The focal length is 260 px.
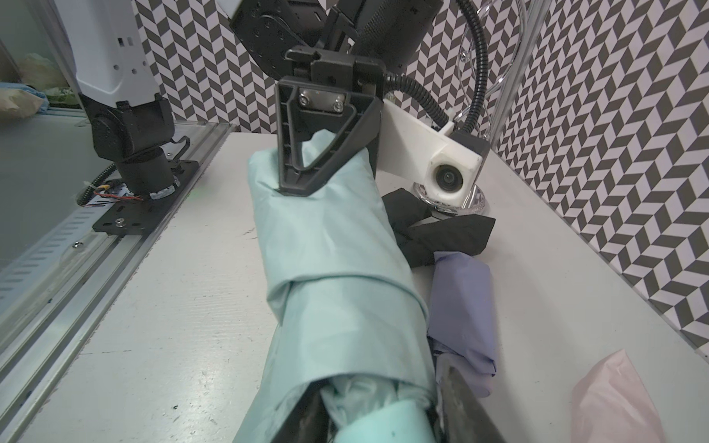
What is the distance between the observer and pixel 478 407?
0.07 m

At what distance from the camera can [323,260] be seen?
3.76 inches

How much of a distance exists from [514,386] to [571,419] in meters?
0.05

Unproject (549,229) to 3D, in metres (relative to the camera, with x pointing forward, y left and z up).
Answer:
(0.501, -0.383, -0.015)

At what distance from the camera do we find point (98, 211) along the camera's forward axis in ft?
1.32

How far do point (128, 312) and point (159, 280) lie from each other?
43mm

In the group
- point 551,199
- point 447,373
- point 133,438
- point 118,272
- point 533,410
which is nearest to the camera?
point 447,373

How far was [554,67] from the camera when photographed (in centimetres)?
55.2

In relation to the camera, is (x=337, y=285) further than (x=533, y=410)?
No

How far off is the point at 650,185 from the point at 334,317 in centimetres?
54.6

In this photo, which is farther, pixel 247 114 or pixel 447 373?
pixel 247 114

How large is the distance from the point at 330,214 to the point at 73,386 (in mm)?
301

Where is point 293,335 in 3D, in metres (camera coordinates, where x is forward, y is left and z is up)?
(0.082, 0.019, -0.034)

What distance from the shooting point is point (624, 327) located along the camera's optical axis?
0.34 metres

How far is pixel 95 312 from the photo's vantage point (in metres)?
0.29

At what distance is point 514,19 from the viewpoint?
1.993ft

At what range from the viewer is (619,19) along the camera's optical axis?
1.395ft

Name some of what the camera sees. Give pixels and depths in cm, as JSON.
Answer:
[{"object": "rounded mint handle", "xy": [378, 434], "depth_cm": 6.7}]
